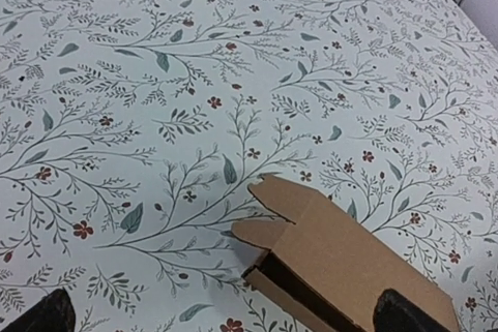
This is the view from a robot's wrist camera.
Q1. Which side of the floral cloth @ 104,109 do I nudge, right or left, so it ends up farther from the middle of the image?
A1. right

Q2. Suppose the left side of the image were blacked out. Would the part of the floral cloth @ 104,109 be hidden?
A2. yes

